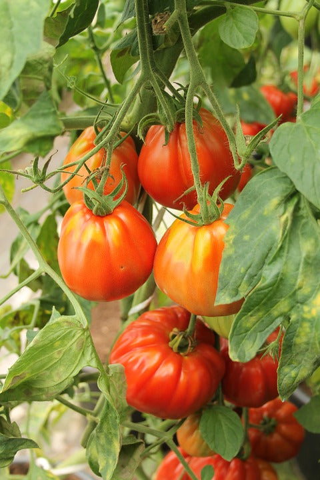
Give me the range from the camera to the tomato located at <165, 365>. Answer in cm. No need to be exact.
The camera sees the tomato located at <165, 365> at a depth of 68 centimeters.

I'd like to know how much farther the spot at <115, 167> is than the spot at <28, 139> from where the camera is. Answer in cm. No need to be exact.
The difference in camera distance, the spot at <115, 167> minus the spot at <28, 139>, is 14 centimeters.

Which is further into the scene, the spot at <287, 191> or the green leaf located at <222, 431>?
Comparing how far the spot at <287, 191> and the green leaf located at <222, 431> are from the camera, the farther is the green leaf located at <222, 431>.

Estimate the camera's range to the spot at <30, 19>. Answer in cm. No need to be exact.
From the lens, the spot at <30, 19> is about 45 centimeters away.

